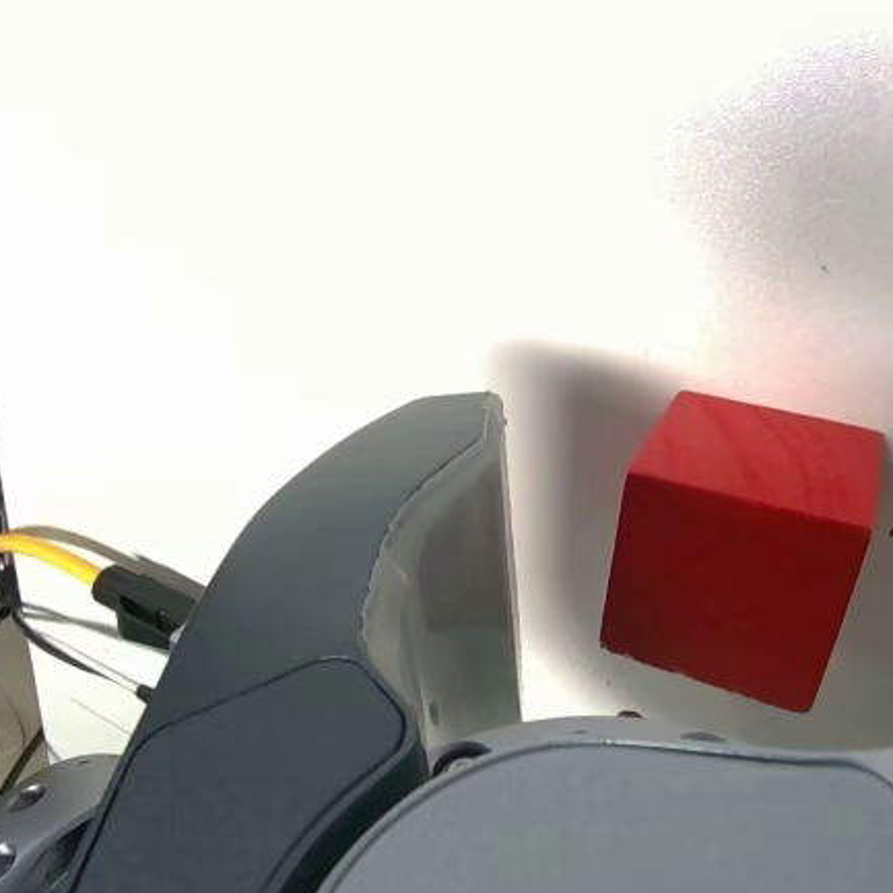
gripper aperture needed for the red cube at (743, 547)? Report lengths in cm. 4.0 centimetres
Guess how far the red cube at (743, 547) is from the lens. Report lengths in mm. 134 millimetres
